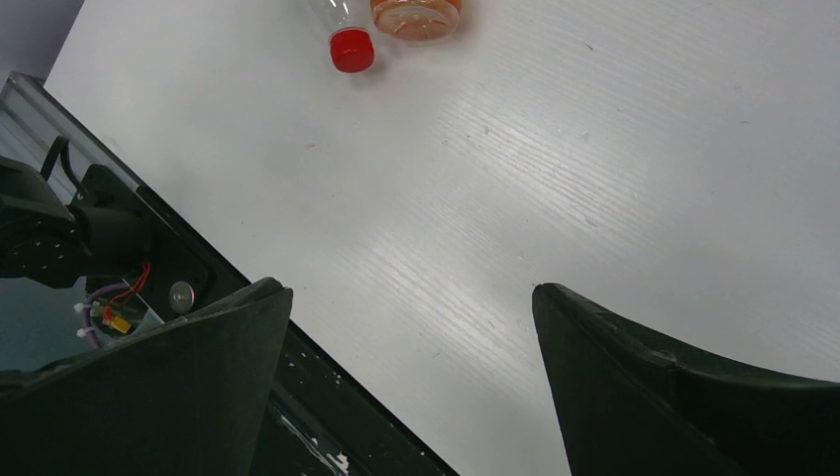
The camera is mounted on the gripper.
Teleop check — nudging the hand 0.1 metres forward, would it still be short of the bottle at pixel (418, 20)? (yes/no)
Yes
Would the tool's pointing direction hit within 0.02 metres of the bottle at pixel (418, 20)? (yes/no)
Yes
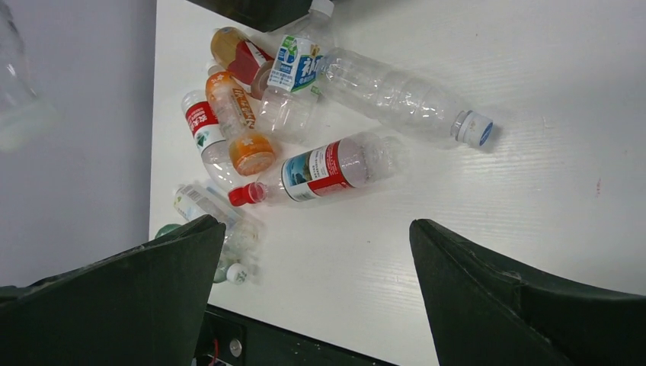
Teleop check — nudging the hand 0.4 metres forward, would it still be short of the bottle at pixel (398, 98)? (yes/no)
No
